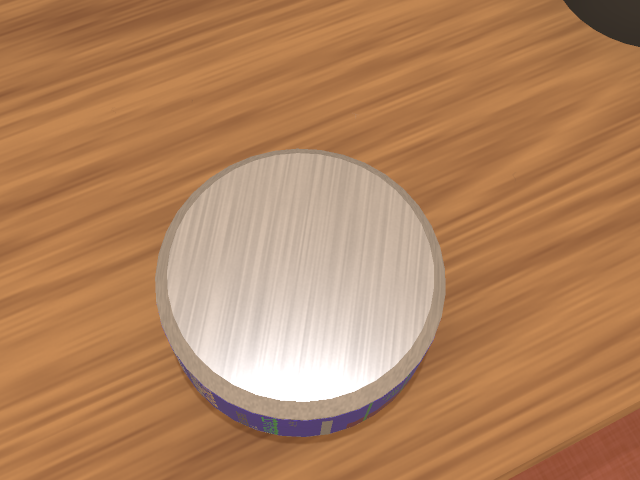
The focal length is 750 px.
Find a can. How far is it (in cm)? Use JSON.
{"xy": [300, 291], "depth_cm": 21.5}
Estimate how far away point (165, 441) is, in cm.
23.1
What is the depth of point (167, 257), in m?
0.22
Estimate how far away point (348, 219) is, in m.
0.23
